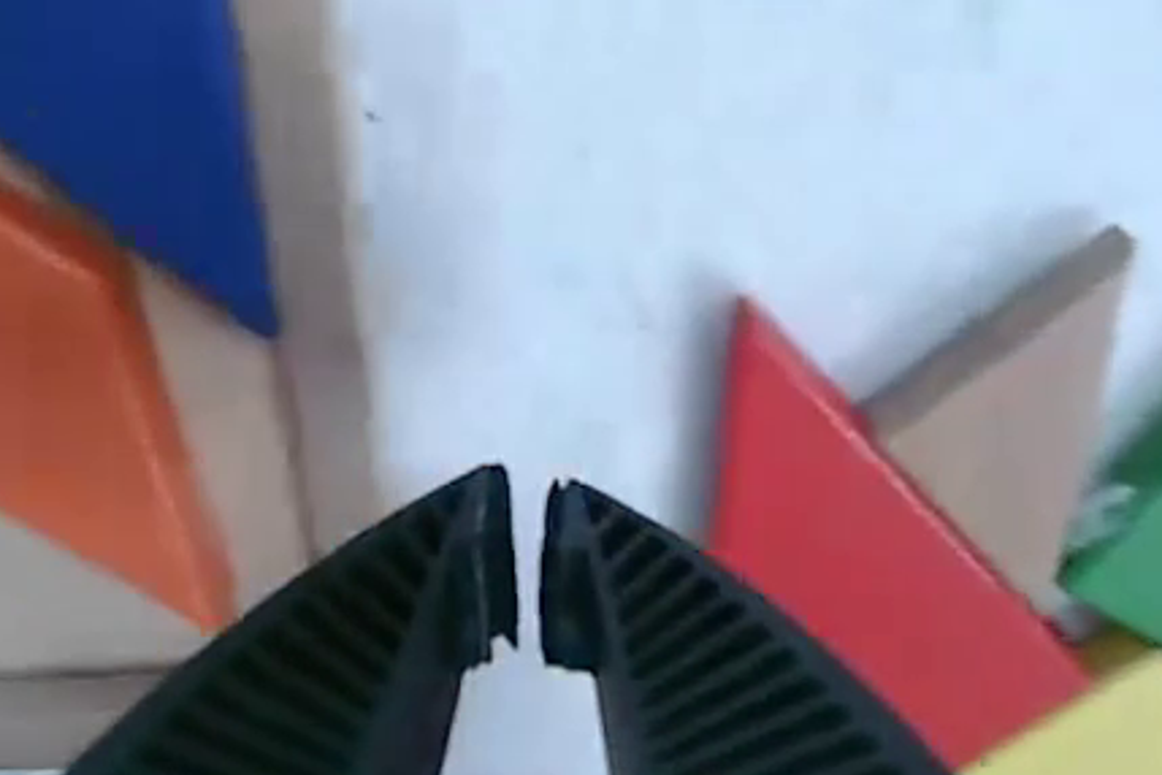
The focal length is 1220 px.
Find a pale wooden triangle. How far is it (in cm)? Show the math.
Position in the image: (990, 421)
Endpoints: (900, 379), (1099, 421)
Span in the image = √((1099 − 900)² + (421 − 379)²) = 203 px
True span ≈ 2.2 cm
Depth = focal length × true span / span in the image = 1220 × 2.2 / 203 = 13.2 cm
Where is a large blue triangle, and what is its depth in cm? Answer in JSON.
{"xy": [69, 23], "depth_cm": 12.4}
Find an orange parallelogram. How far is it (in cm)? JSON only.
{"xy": [20, 312], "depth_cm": 13.9}
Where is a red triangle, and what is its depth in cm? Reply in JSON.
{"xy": [827, 529], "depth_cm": 14.4}
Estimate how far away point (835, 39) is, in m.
0.13
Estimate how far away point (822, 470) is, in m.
0.14
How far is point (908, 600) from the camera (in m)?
0.15
